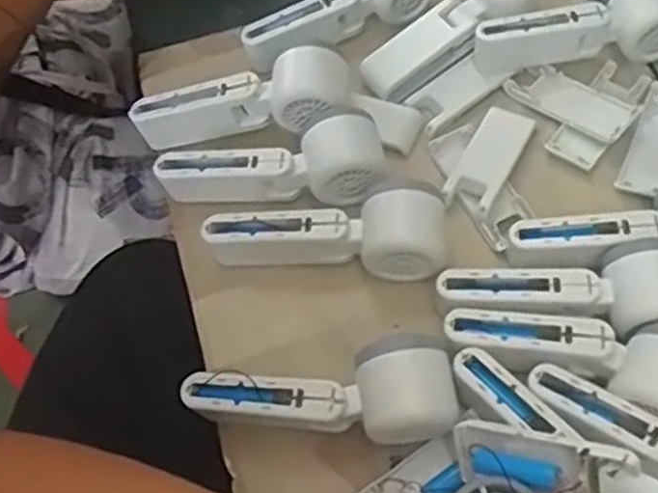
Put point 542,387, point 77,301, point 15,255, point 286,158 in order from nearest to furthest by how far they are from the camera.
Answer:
point 542,387, point 286,158, point 77,301, point 15,255

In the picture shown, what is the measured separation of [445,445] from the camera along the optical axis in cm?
47.3

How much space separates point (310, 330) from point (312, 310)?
0.01m

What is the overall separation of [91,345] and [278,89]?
26.3 centimetres

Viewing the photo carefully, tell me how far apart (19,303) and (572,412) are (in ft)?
3.24

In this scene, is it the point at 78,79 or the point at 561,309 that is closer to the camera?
the point at 561,309

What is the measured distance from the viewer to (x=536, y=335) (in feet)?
1.53

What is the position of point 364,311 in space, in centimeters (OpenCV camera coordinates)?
(2.5, 4.5, 52.4)

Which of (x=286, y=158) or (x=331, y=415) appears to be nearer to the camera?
(x=331, y=415)

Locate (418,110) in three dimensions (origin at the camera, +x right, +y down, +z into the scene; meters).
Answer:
(0.073, -0.111, 0.603)

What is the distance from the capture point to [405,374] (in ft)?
1.44

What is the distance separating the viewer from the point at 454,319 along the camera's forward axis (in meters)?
0.48

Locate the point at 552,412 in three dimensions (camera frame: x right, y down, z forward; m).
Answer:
(0.132, 0.097, 0.438)

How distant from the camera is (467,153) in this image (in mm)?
567

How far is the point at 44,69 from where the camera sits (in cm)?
82.0

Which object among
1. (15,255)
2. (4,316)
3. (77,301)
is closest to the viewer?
(77,301)

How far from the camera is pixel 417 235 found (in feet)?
1.64

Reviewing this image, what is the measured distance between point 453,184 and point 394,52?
5.21 inches

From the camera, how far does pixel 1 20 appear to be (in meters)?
0.59

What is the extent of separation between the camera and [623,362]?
45.5 centimetres

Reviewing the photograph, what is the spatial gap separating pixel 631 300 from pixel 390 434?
0.574 ft

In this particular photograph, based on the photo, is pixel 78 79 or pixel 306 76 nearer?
pixel 306 76

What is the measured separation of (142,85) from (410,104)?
232mm
